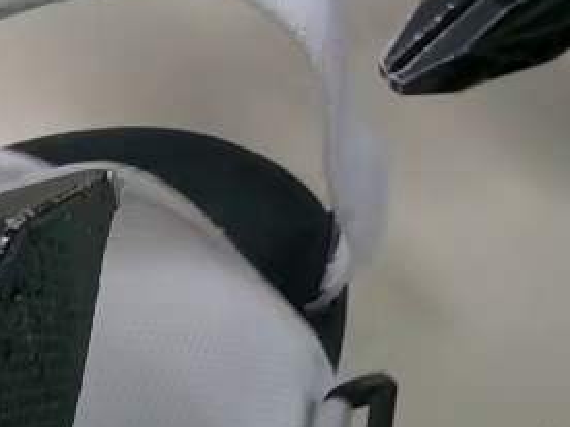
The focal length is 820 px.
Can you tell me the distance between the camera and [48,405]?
0.273ft

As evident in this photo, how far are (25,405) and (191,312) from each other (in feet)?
0.242

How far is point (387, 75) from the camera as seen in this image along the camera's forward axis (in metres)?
0.191

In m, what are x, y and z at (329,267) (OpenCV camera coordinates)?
(0.010, 0.012, 0.185)

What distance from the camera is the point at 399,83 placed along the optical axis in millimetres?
190

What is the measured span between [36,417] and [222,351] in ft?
0.234

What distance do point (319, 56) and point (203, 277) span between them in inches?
2.05

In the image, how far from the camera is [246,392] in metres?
0.149

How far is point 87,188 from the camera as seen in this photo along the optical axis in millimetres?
96

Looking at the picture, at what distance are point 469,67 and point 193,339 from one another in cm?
9.3

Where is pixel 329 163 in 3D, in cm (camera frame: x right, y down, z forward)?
(0.8, -0.9, 14.4)

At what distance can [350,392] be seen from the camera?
0.156 meters

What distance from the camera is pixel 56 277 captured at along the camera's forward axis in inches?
3.34

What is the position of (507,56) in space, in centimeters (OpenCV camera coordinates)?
(5.4, -3.8, 19.2)

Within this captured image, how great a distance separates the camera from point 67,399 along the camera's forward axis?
8.9 cm

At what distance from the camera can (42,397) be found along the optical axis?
3.20 inches
